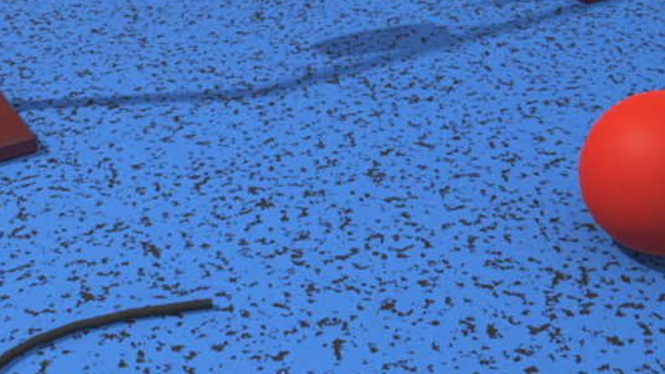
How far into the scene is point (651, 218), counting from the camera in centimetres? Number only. 42.5
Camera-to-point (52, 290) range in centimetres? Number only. 44.1
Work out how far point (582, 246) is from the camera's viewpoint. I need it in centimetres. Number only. 46.7
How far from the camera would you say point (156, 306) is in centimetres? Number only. 42.3
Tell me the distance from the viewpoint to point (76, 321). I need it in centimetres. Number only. 41.4
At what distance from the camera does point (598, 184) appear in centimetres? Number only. 43.8
